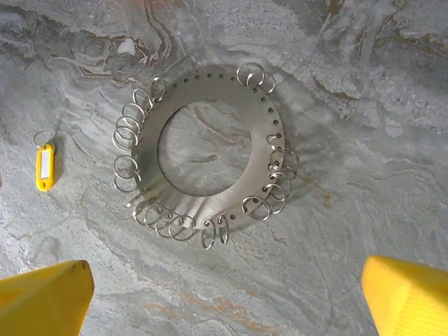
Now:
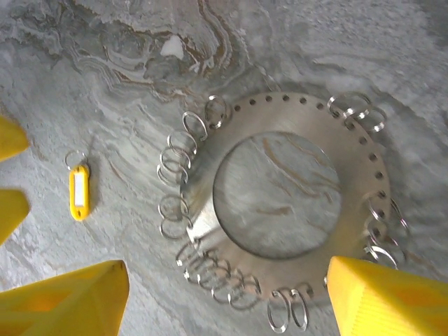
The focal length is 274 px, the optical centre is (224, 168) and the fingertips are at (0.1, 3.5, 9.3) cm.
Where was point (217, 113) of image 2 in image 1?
[160, 91]
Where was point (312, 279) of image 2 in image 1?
[234, 206]
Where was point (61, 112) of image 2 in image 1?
[32, 103]
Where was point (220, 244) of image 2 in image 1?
[163, 191]
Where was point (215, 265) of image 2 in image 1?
[160, 209]
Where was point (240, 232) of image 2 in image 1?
[179, 179]
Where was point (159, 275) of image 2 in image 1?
[114, 227]
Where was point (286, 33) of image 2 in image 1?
[209, 32]
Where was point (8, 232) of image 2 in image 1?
out of view
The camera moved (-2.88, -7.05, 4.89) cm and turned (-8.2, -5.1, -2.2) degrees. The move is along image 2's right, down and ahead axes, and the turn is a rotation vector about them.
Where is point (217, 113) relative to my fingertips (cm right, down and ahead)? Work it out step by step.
Match in image 1: (160, 91)
Lens distortion: small
Corrected for the turn = (160, 91) rotated by (8.2, 5.1, 2.2) degrees = (186, 46)
Shift in y = 46 - 113 = -67 px
Pixels from centre = 46 - 168 = -122 px
Depth = (focal length · move down - pixels from centre · move ahead) / shift = (274 · (-7.05) - (-122) · 4.89) / (-67) = (-1931.7 - (-596.58)) / (-67) = -1335.12 / (-67) = 19.9 cm
Right of the camera = (x - centre x) · depth / focal length = (217 - 224) · 19.9 / 274 = -0.5 cm
Down from the camera = (y - centre y) · depth / focal length = (113 - 168) · 19.9 / 274 = -4.0 cm
From the fingertips = (right, down, depth) - fingertips = (-0.5, -4.0, 19.9) - (0.1, 3.5, 9.3) = (-0.6, -7.5, 10.6) cm
Between the fingers? no
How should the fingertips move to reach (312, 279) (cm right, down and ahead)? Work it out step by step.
Match in image 1: (234, 206)
Lens distortion: small
Corrected for the turn = (234, 206) rotated by (8.2, 5.1, 2.2) degrees = (258, 167)
Shift in y = 167 - 279 = -112 px
Pixels from centre = 167 - 168 = -1 px
Depth = (focal length · move down - pixels from centre · move ahead) / shift = (274 · (-7.05) - (-1) · 4.89) / (-112) = (-1931.7 - (-4.89)) / (-112) = -1926.81 / (-112) = 17.2 cm
Right of the camera = (x - centre x) · depth / focal length = (312 - 224) · 17.2 / 274 = 5.5 cm
Down from the camera = (y - centre y) · depth / focal length = (279 - 168) · 17.2 / 274 = 7.0 cm
From the fingertips = (right, down, depth) - fingertips = (5.5, 7.0, 17.2) - (0.1, 3.5, 9.3) = (5.4, 3.5, 7.9) cm
Between the fingers? no
